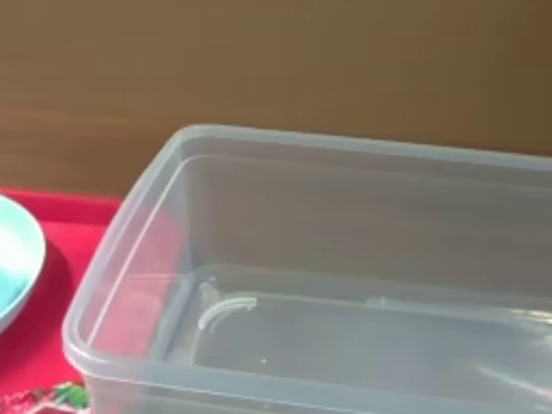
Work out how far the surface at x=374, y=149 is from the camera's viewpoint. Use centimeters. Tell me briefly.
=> The z-distance from the camera to the surface at x=374, y=149 is 35.5 cm.
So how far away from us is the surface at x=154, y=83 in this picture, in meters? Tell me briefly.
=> The distance from the camera to the surface at x=154, y=83 is 0.618 m.
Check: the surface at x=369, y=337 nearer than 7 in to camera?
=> no
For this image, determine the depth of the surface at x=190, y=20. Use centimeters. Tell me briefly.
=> The range from the camera to the surface at x=190, y=20 is 58.5 cm.
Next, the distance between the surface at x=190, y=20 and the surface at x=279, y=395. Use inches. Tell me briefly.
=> The distance of the surface at x=190, y=20 from the surface at x=279, y=395 is about 17.0 in.
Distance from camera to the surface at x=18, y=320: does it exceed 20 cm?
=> yes
